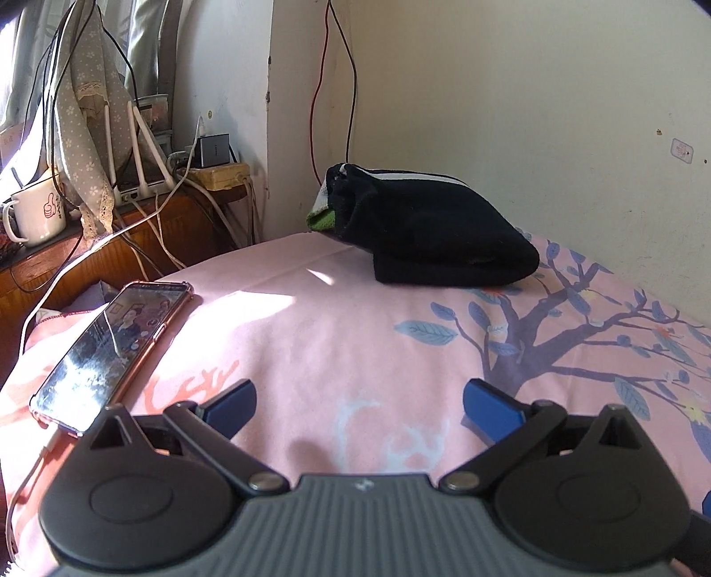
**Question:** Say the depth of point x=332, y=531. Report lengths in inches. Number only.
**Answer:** 1.8

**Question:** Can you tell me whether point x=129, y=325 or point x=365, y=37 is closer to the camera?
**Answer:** point x=129, y=325

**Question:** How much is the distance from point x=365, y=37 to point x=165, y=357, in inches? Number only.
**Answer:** 23.0

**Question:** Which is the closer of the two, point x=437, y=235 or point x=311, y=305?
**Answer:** point x=311, y=305

